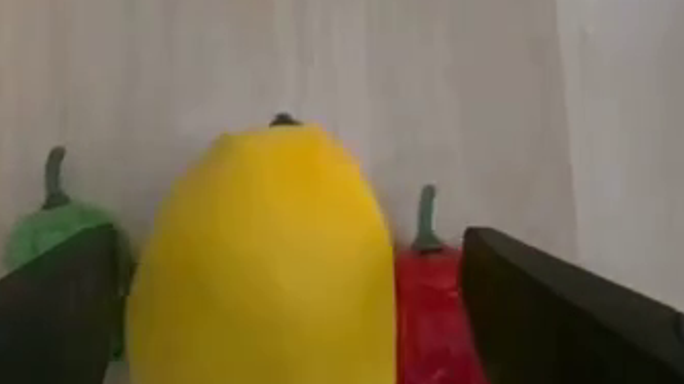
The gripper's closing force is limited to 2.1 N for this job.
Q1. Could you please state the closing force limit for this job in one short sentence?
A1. The closing force limit is 2.1 N.

Q2. Find which of the tiny red pepper at (438,323) and the yellow lemon at (261,309) lies farther from the camera.
A2. The tiny red pepper lies farther out.

Q3. When you look at this picture and think about how far things are from the camera, which would you say is nearer, pixel (498,52) or pixel (286,187)?
A3. Pixel (286,187), I think.

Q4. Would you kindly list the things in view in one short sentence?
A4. There is a large yellow fruit-like object, a green pepper-like object, a red pepper-like object and two dark gripper fingers over a pale surface.

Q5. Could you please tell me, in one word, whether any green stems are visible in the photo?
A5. Yes

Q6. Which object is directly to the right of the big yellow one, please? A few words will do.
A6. The red pepper-like object

Q7. Find the distance between pixel (95,136) and the camera.
A7. It's about 14.5 centimetres away.

